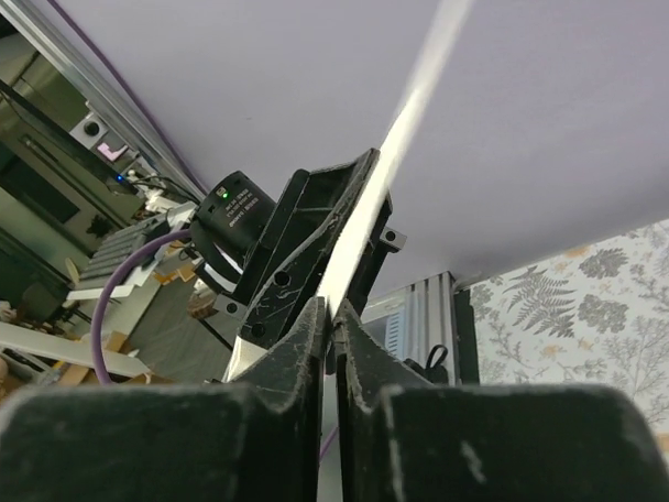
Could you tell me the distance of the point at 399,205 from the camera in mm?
744

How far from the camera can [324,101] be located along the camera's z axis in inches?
25.45

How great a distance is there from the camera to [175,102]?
0.69 m

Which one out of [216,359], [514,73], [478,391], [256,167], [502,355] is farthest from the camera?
[216,359]

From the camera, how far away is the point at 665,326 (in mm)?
511

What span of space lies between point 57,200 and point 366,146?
5.00m

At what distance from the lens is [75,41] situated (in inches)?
25.64

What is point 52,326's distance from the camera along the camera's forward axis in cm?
426.9

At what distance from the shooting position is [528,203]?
70.2 cm

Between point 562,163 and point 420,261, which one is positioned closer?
point 562,163

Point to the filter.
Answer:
(413,112)

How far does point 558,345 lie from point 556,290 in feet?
0.32

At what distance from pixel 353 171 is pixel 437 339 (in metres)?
0.56

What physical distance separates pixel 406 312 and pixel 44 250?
15.757 ft

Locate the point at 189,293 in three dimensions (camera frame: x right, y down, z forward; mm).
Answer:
(-1376, 404, 4089)

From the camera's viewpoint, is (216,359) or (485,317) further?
(216,359)

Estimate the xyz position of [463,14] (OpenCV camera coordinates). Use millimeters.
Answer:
(164, -299, 547)

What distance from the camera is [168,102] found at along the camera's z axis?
68.7 cm
